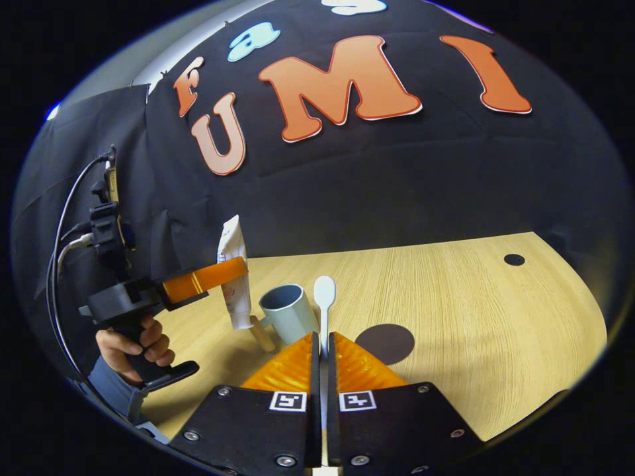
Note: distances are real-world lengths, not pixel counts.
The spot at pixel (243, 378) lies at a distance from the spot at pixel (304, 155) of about 0.586 m.
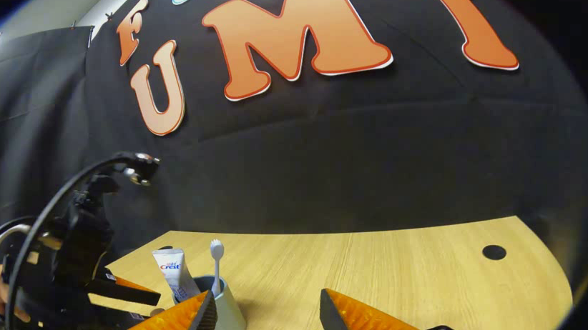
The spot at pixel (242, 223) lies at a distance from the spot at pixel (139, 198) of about 0.404 m.
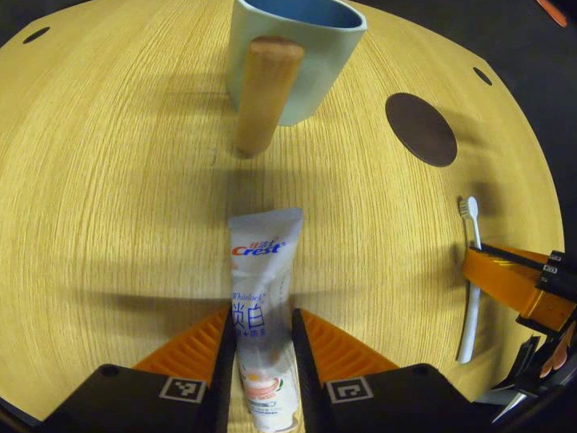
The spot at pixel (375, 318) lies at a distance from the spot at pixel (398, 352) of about 0.055 m.
